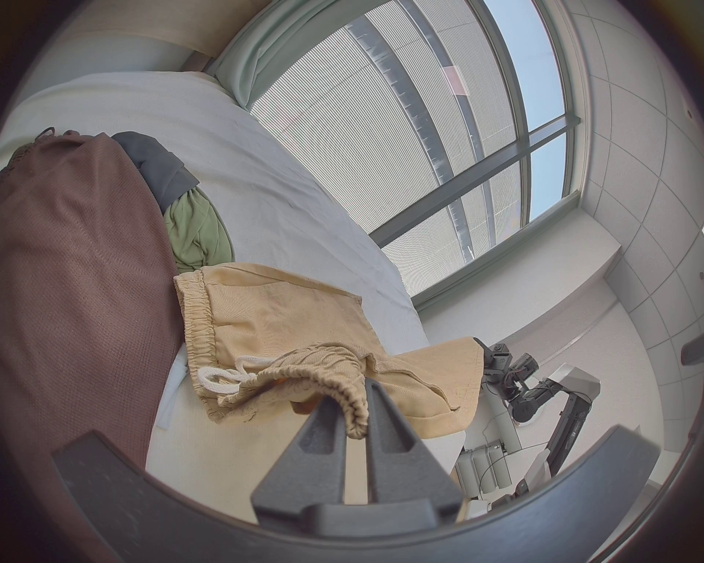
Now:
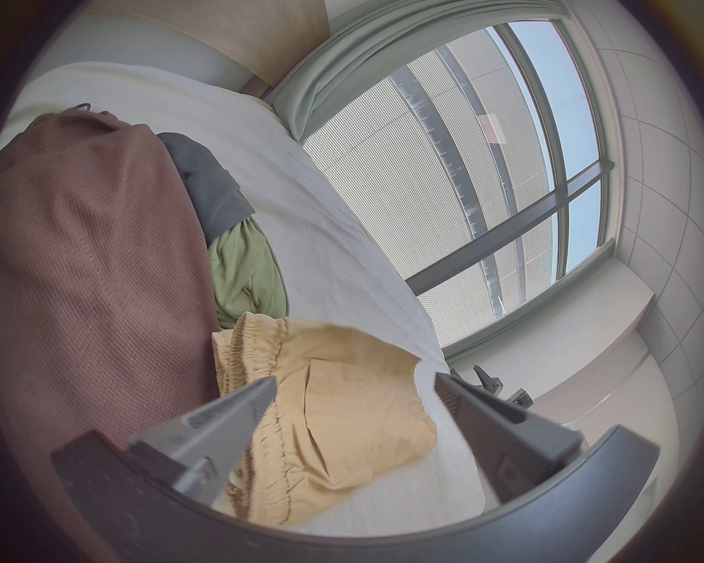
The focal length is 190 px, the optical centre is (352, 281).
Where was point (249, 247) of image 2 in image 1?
[195, 210]
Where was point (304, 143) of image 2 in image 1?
[251, 107]
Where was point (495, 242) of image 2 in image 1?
[457, 189]
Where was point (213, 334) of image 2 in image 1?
[174, 278]
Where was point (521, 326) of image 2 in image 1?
[487, 271]
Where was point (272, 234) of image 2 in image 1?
[218, 199]
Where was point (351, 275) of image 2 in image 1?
[301, 228]
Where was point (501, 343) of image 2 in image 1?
[468, 289]
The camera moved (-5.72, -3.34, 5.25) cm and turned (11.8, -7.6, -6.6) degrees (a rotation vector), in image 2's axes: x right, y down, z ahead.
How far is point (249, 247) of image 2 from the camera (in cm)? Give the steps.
In image 1: (195, 210)
Lens distortion: too large to triangulate
Depth by eye: about 18.2 cm
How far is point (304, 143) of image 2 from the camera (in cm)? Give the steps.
In image 1: (251, 107)
Lens distortion: too large to triangulate
Depth by eye: about 87.1 cm
